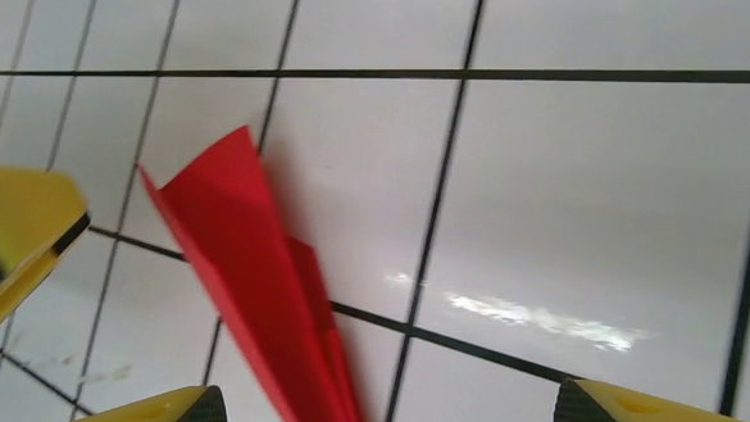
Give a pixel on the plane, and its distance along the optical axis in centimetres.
column 271, row 321, 20.7 centimetres
